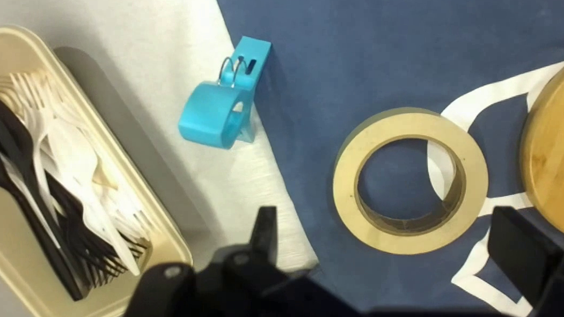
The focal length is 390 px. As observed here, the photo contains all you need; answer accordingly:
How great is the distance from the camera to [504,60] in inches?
10.87

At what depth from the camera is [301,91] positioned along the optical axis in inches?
11.87

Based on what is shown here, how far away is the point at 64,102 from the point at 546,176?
370 mm

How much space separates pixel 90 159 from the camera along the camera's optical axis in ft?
1.07

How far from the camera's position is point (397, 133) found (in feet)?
0.92

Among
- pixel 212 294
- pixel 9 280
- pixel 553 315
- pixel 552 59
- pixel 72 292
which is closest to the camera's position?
pixel 553 315

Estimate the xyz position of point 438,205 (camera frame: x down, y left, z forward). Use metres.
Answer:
(0.038, -0.129, 0.316)

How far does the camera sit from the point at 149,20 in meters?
0.30

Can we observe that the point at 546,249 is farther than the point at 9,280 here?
No

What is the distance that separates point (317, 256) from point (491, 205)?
0.15 meters

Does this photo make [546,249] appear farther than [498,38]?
No

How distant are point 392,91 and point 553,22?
117mm

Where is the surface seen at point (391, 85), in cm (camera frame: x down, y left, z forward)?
(-5.5, -8.2, 29.2)

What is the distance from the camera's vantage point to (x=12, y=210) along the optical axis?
1.131 feet

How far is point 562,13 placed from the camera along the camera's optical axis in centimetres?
26.2

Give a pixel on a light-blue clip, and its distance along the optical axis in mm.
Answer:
[207, 111], 195 mm

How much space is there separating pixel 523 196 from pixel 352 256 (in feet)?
0.48

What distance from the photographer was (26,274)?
1.104 feet

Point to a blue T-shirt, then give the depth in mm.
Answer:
(389, 54), 286 mm
